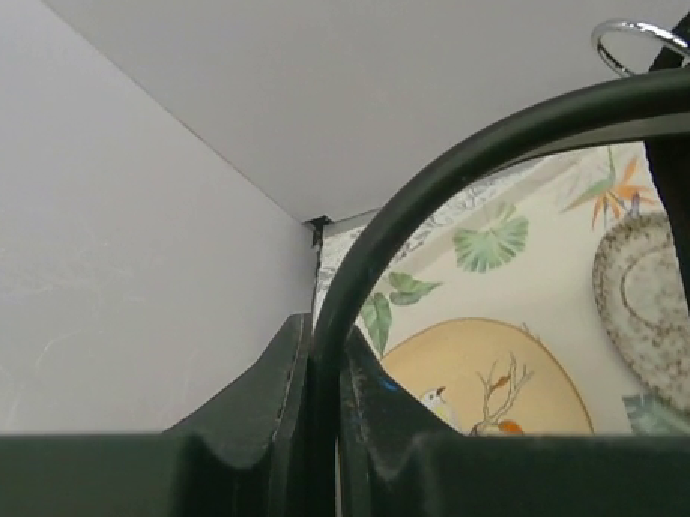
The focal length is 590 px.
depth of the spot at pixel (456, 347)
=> ~0.468 m
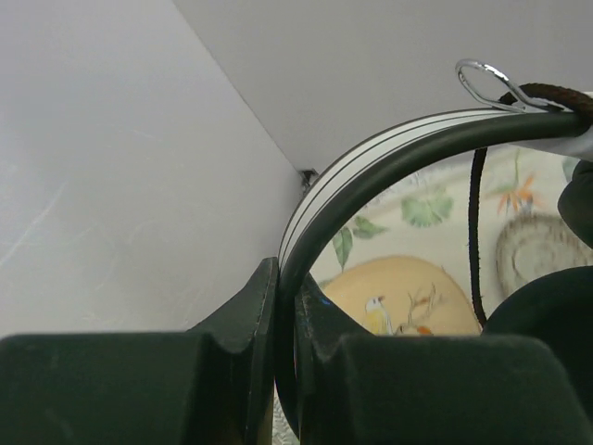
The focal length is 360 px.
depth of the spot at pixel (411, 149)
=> ~0.100 m
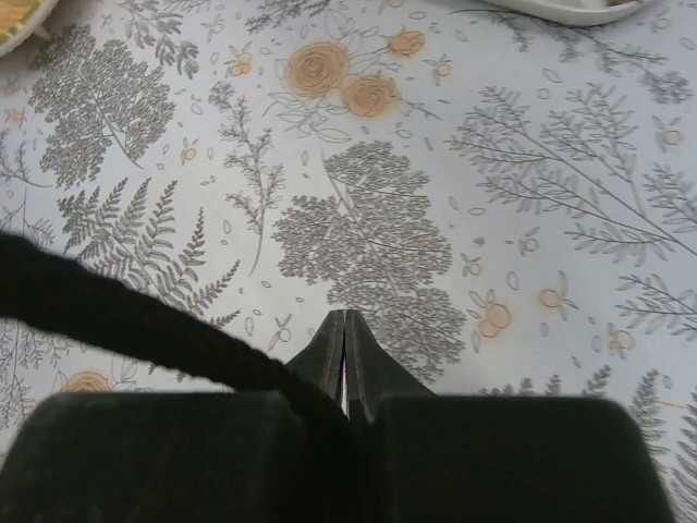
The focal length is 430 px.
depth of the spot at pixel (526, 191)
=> ~0.209 m
